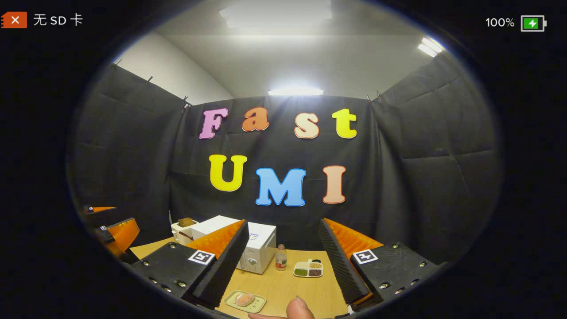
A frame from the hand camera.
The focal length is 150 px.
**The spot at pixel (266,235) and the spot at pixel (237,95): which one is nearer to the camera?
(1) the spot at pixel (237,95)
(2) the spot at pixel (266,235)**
(2) the spot at pixel (266,235)

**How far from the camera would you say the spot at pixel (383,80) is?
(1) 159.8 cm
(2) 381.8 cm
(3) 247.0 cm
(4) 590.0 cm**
(1) 159.8 cm

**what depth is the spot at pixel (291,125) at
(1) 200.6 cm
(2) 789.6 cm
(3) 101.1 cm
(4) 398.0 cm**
(3) 101.1 cm

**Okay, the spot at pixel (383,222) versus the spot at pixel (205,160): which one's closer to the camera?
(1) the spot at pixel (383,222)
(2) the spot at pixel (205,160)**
(1) the spot at pixel (383,222)

